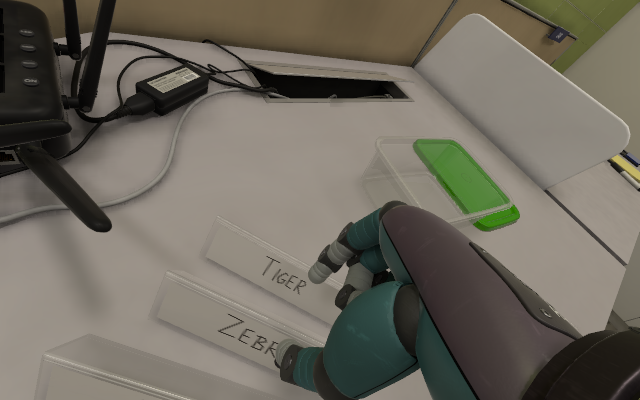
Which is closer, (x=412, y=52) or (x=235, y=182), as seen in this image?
(x=235, y=182)

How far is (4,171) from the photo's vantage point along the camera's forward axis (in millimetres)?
255

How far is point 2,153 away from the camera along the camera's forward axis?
0.25 meters

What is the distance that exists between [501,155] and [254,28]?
2.167 ft

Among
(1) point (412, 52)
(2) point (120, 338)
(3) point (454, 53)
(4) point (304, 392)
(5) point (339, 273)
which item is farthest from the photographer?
(1) point (412, 52)

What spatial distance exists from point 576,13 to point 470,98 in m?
1.16

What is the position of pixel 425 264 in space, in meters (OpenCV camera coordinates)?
(0.035, 0.021, 0.095)

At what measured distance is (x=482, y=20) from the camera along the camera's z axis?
0.73 metres

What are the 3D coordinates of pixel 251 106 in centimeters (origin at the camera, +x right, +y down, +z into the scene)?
(-10.9, -14.8, 45.4)

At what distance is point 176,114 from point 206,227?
17.9 cm

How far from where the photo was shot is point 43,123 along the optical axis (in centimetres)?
19.1

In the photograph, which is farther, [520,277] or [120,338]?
[520,277]

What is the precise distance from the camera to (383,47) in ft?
2.57

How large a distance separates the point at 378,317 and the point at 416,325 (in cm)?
1.2

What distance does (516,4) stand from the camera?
94.9cm

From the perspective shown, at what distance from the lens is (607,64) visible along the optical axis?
6.008 ft

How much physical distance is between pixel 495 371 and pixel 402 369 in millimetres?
35

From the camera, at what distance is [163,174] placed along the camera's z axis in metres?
0.31

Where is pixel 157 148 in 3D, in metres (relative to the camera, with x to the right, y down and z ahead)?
(-0.190, -0.060, 0.334)

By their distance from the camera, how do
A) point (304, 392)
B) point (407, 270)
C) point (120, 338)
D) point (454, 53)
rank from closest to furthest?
point (407, 270) < point (120, 338) < point (304, 392) < point (454, 53)

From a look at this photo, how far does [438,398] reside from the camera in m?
0.07

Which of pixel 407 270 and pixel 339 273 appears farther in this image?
pixel 339 273

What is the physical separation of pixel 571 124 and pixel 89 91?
86.8cm
